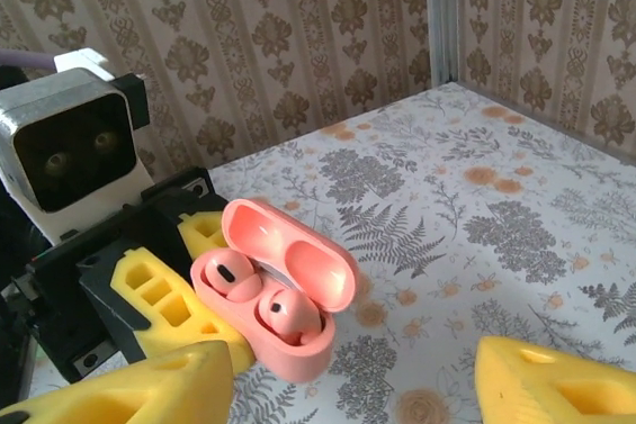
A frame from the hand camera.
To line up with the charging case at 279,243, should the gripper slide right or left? left
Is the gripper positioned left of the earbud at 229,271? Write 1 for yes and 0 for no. 0
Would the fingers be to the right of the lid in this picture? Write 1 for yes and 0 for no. 1
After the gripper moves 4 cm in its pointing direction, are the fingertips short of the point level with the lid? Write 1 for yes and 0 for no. 1
